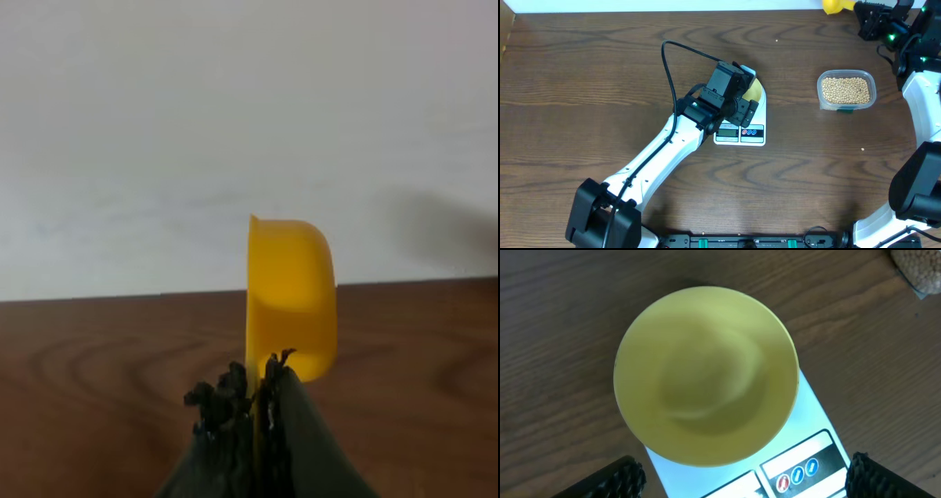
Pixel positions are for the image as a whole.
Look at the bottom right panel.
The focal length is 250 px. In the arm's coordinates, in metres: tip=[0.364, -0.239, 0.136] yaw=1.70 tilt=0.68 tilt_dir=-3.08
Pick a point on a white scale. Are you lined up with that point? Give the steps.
White scale: pixel (806, 468)
Spot straight below the gripper: (739, 461)
Offset right in the picture ≈ 0.060 m
Offset up in the picture ≈ -0.011 m
Picture right, in the arm's axes = (cos(yaw), sin(yaw)) = (cos(1.70), sin(1.70)) = (-0.129, 0.992)
Picture up, in the arm's axes = (-sin(yaw), cos(yaw)) = (-0.992, -0.129)
Move = offset right * picture right + offset up * picture up = 0.060 * (-0.129, 0.992) + (-0.011) * (-0.992, -0.129) = (0.003, 0.061) m
Goal = tip + move = (0.364, -0.239) + (0.003, 0.061) = (0.367, -0.178) m
Distance to move = sqrt(0.003^2 + 0.061^2) = 0.061 m
Lined up (within 0.02 m)? 0.061 >= 0.02, so no
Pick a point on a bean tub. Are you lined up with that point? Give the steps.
Bean tub: pixel (936, 265)
Spot straight below the gripper: (739, 461)
Offset right in the picture ≈ 0.181 m
Offset up in the picture ≈ 0.172 m
Picture right, in the arm's axes = (cos(yaw), sin(yaw)) = (cos(1.70), sin(1.70)) = (-0.129, 0.992)
Picture up, in the arm's axes = (-sin(yaw), cos(yaw)) = (-0.992, -0.129)
Move = offset right * picture right + offset up * picture up = 0.181 * (-0.129, 0.992) + 0.172 * (-0.992, -0.129) = (-0.194, 0.157) m
Goal = tip + move = (0.364, -0.239) + (-0.194, 0.157) = (0.170, -0.082) m
Distance to move = sqrt((-0.194)^2 + 0.157^2) = 0.250 m
Lined up (within 0.02 m)? 0.250 >= 0.02, so no
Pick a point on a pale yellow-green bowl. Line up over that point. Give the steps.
Pale yellow-green bowl: pixel (705, 375)
Spot straight below the gripper: (739, 461)
Offset right in the picture ≈ -0.027 m
Offset up in the picture ≈ 0.063 m
Picture right, in the arm's axes = (cos(yaw), sin(yaw)) = (cos(1.70), sin(1.70)) = (-0.129, 0.992)
Picture up, in the arm's axes = (-sin(yaw), cos(yaw)) = (-0.992, -0.129)
Move = offset right * picture right + offset up * picture up = -0.027 * (-0.129, 0.992) + 0.063 * (-0.992, -0.129) = (-0.059, -0.035) m
Goal = tip + move = (0.364, -0.239) + (-0.059, -0.035) = (0.305, -0.274) m
Distance to move = sqrt((-0.059)^2 + (-0.035)^2) = 0.069 m
Already lined up (within 0.02 m)? 0.069 >= 0.02, so no
